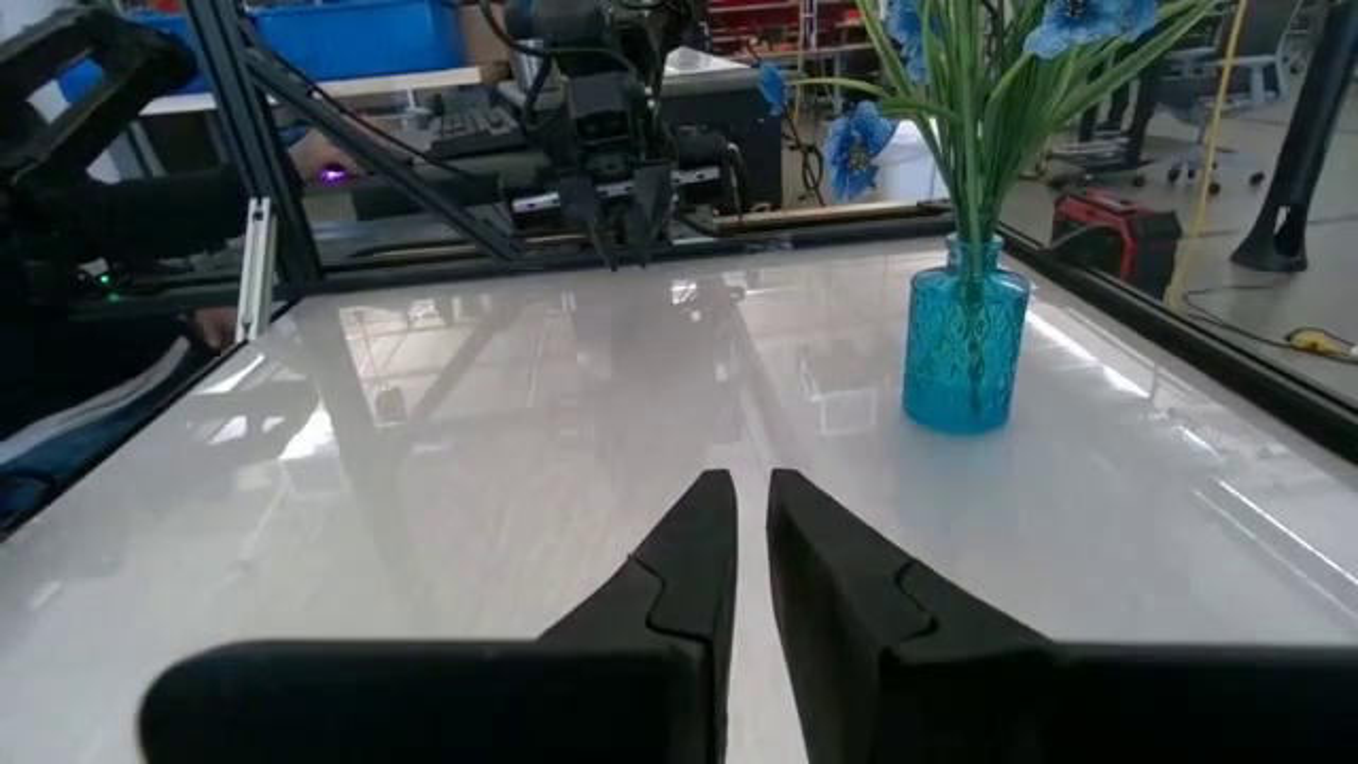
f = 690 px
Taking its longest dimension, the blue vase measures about 0.107 meters.
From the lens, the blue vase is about 0.372 meters away.
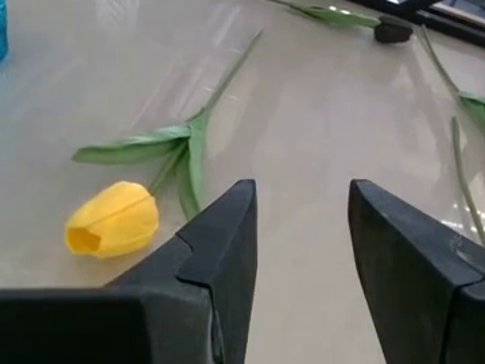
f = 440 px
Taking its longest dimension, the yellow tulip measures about 0.042 meters.
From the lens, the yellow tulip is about 0.187 meters away.
